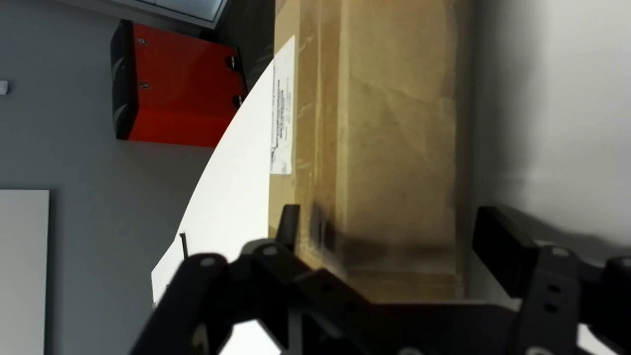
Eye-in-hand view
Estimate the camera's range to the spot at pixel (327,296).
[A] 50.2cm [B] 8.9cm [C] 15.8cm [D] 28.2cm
[B]
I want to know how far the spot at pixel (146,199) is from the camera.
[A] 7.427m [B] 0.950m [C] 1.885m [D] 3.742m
[C]
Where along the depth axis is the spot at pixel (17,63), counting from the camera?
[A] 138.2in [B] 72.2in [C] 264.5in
[B]
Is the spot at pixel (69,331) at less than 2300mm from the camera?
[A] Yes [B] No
[A]
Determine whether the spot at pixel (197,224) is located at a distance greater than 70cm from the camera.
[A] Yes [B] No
[B]
